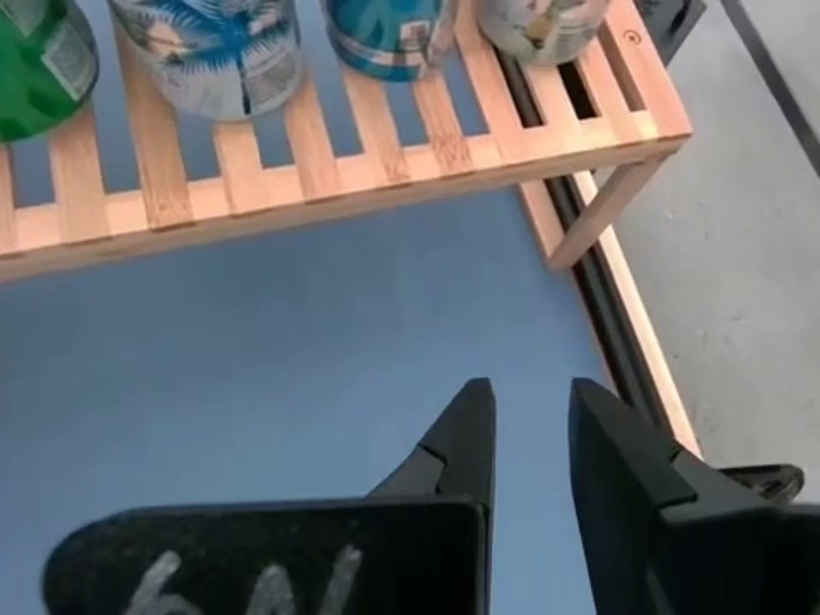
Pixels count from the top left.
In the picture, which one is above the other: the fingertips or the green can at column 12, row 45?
the green can at column 12, row 45
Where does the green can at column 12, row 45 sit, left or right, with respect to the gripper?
left
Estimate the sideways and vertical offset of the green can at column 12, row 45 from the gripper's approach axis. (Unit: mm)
left by 149 mm, up by 72 mm
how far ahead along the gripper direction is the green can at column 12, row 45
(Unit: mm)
80 mm
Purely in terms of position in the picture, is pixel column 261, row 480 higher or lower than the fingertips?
lower
